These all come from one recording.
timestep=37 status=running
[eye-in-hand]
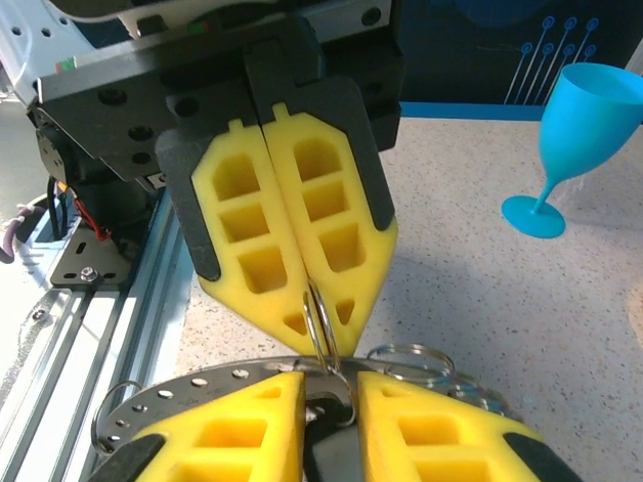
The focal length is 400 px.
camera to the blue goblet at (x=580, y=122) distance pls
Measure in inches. 14.0
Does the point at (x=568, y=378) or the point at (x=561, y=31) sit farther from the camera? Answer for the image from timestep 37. point at (x=561, y=31)
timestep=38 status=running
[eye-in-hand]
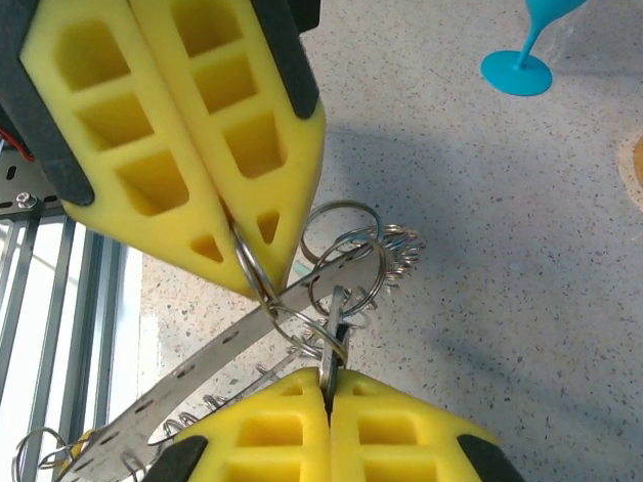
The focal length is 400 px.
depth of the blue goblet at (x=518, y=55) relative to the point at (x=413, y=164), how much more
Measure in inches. 3.1
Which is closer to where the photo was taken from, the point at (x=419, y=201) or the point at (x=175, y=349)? point at (x=175, y=349)
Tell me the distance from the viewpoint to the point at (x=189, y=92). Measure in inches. 2.8
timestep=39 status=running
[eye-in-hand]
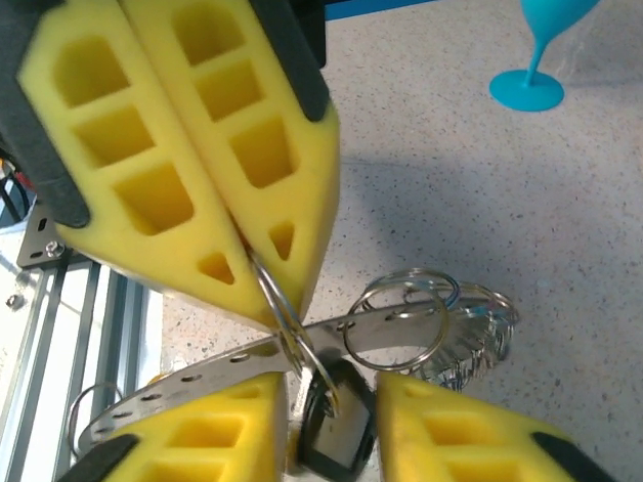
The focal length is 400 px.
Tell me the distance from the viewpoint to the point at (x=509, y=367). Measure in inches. 10.1
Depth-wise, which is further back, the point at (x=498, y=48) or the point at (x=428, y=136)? point at (x=498, y=48)
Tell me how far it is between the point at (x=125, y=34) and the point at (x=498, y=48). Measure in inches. 20.5
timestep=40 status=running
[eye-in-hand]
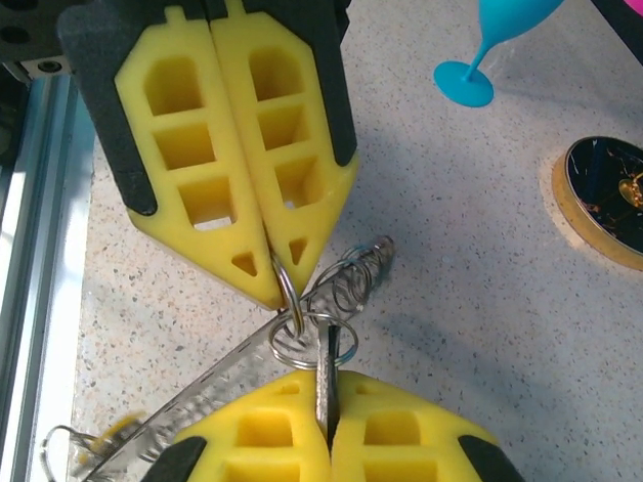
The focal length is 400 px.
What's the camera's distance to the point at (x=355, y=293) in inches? 11.9
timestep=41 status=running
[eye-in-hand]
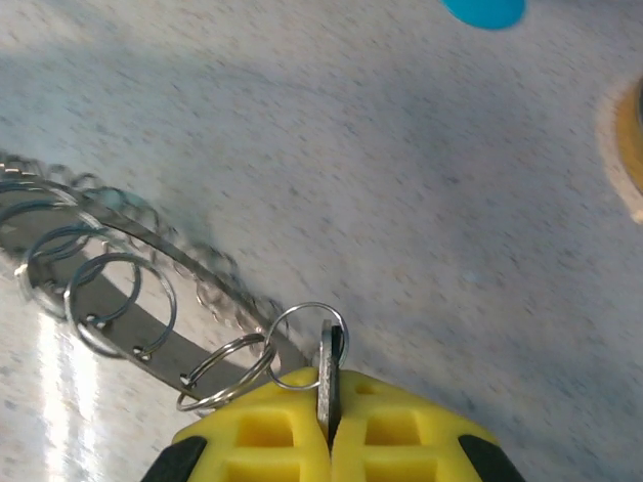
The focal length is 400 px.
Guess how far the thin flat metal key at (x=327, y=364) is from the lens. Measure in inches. 2.9
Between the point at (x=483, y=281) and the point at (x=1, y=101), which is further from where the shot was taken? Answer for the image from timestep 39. point at (x=483, y=281)
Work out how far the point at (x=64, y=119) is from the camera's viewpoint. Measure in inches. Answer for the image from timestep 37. 4.1
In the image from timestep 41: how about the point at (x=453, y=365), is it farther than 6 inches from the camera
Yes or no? yes
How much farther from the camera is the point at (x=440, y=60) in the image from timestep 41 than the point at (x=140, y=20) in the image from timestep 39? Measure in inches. 9.0
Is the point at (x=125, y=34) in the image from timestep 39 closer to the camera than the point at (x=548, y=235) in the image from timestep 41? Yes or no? yes
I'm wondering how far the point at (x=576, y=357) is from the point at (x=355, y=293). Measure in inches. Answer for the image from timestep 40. 7.5
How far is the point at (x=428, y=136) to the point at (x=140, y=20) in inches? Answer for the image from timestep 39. 14.3
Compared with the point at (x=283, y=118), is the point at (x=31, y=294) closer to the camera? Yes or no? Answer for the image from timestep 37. no
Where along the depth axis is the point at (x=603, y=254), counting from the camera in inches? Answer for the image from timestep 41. 10.0
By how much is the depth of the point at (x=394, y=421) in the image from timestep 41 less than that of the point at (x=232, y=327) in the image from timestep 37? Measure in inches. 10.9
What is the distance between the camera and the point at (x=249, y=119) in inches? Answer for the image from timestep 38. 3.0
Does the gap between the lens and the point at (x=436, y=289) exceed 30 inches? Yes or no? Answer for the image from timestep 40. no
